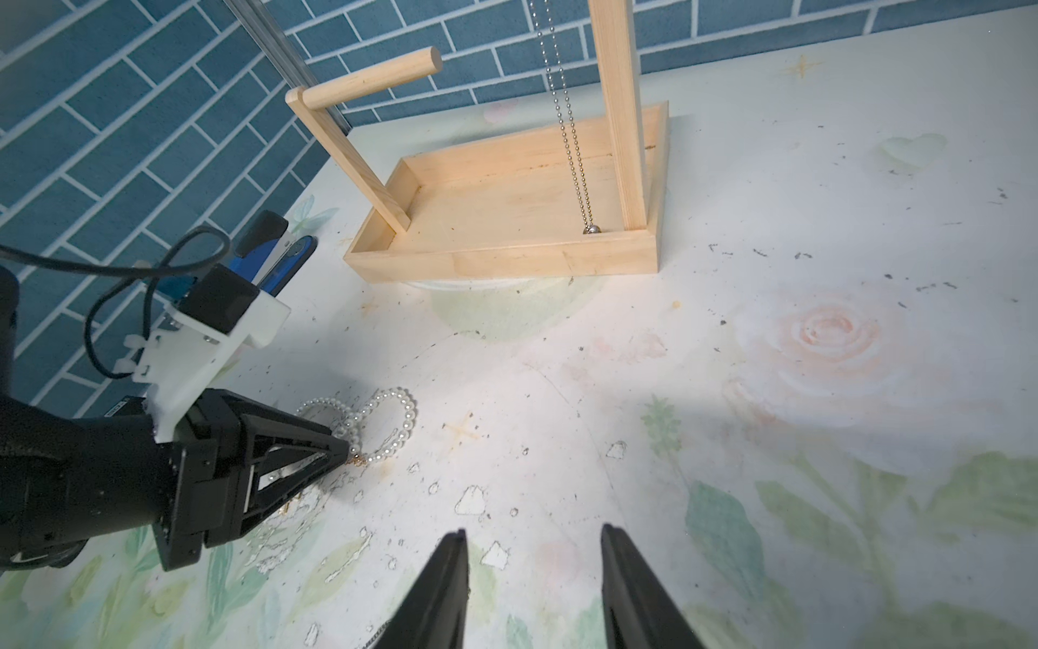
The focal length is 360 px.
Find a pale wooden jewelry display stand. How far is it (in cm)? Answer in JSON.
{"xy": [473, 212], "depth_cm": 40.1}
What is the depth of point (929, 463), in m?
0.175
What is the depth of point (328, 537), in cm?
26.4
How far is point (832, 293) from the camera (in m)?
0.230
